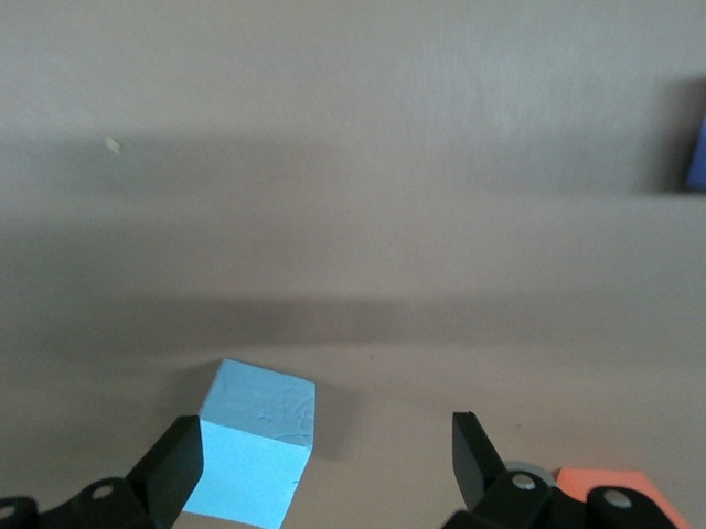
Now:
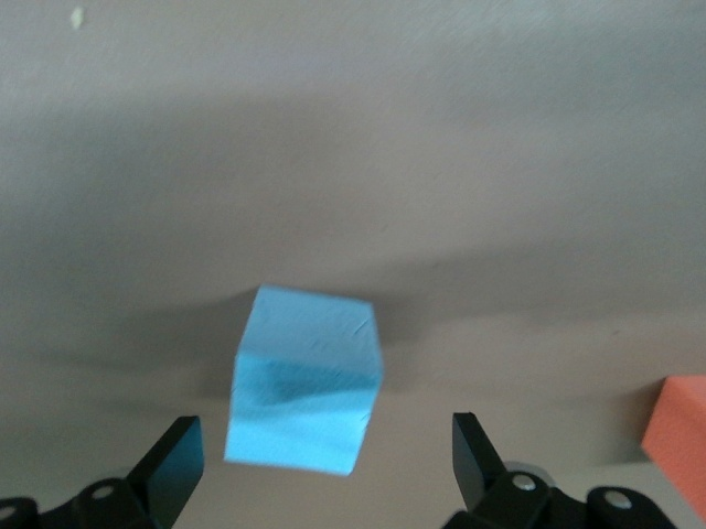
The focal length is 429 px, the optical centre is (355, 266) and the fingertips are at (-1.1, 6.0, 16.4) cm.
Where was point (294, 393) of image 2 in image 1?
[239, 457]
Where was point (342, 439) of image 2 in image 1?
[274, 498]
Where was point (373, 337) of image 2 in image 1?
[311, 414]
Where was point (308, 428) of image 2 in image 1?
[246, 488]
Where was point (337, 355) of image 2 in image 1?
[279, 427]
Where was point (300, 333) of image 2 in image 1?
[251, 405]
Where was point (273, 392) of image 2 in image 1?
[221, 454]
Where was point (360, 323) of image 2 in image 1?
[302, 400]
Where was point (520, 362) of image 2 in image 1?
[437, 443]
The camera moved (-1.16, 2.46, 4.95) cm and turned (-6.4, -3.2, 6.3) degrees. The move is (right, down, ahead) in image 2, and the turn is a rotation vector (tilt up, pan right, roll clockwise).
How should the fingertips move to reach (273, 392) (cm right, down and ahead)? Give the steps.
Match in image 1: (221, 454)
Lens distortion: small, but the point shifts too little to triangulate reliably
Estimated depth ≈ 16.4 cm
Right of the camera = (x − centre x) × depth / focal length = (273 − 355) × 16.4 / 429 = -3.1 cm
Down from the camera = (y − centre y) × depth / focal length = (392 − 266) × 16.4 / 429 = 4.8 cm
From the fingertips = (right, down, depth) − fingertips = (-3.1, 4.8, 16.4) − (-1.1, 6.0, 16.4) = (-2.0, -1.2, 0.0) cm
Between the fingers? maybe
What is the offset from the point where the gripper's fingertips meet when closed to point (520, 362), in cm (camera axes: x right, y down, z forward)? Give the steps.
Match in image 1: (437, 443)
Lens distortion: small
Without the rotation = (437, 443) rotated by (6.4, 3.2, -6.3) degrees = (475, 380)
Shift in x = 475 − 520 = -45 px
Pixels from centre = 475 − 355 = 120 px
Depth = (focal length × move right − pixels from centre × move ahead) / shift = (429 × (-1.16) − 120 × 4.95) / (-45) = (-497.64 − 594) / (-45) = -1091.64 / (-45) = 24.3 cm
Right of the camera = (x − centre x) × depth / focal length = (520 − 355) × 24.3 / 429 = 9.3 cm
Down from the camera = (y − centre y) × depth / focal length = (362 − 266) × 24.3 / 429 = 5.4 cm
From the fingertips = (right, down, depth) − fingertips = (9.3, 5.4, 24.3) − (-1.1, 6.0, 16.4) = (10.4, -0.6, 7.9) cm
Between the fingers? no
